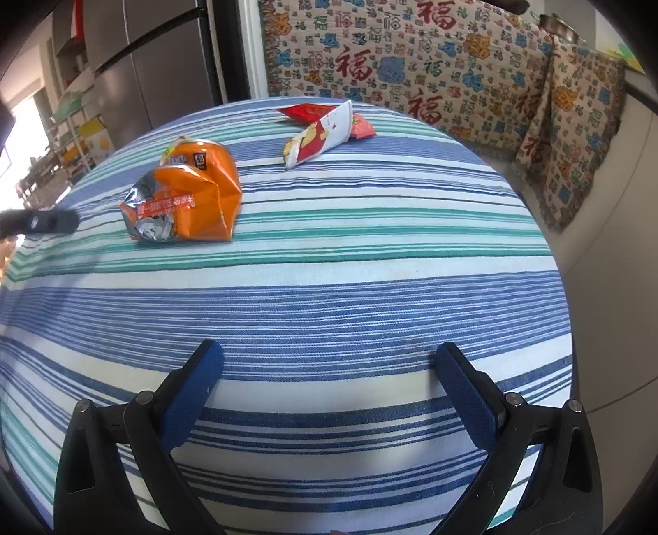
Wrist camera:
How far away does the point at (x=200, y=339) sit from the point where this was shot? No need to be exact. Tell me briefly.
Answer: From where the picture was taken, the point at (x=200, y=339) is about 0.12 m away.
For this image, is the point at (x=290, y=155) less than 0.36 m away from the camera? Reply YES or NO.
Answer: YES
